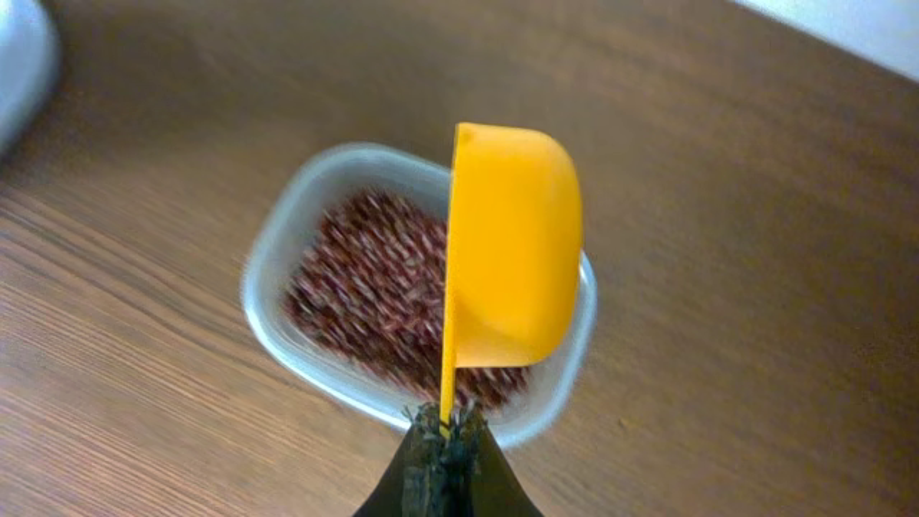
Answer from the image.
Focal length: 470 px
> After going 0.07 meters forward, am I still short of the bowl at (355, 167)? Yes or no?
Yes
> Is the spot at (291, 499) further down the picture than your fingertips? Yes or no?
Yes
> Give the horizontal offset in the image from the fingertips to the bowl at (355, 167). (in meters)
Left 0.052 meters
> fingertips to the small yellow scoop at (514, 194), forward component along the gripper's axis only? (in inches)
1.0 inches
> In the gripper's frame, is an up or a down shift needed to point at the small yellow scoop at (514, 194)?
Up
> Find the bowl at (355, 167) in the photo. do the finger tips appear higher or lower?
Lower
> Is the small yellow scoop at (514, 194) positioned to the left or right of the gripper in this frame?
Right
